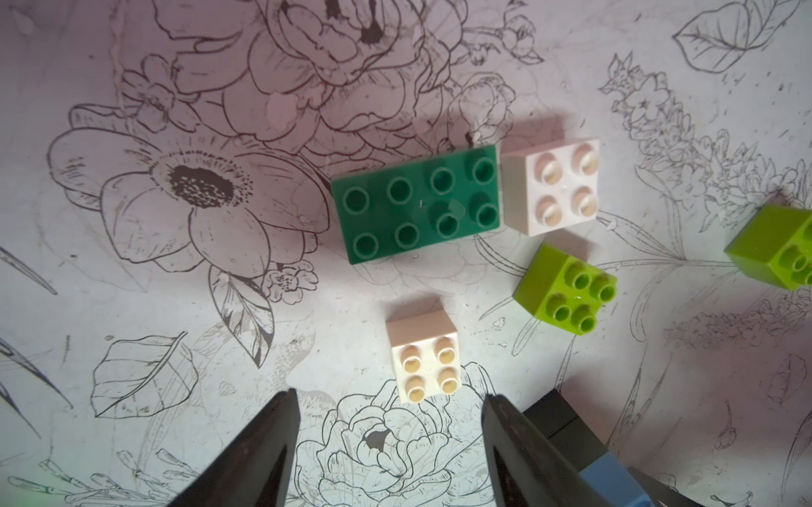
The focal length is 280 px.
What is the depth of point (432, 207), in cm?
11.0
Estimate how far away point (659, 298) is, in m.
0.169
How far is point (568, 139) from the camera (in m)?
0.123
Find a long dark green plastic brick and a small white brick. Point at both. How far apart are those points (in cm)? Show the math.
Long dark green plastic brick: pixel (421, 203), depth ~ 10.9 cm
Small white brick: pixel (551, 173), depth ~ 11.2 cm
Difference across the image ~ 5.3 cm
Depth difference = 11.2 - 10.9 = 0.3 cm
Total distance = sqrt(difference across the image**2 + depth difference**2) = sqrt(5.3**2 + 0.3**2) = 5.3 cm
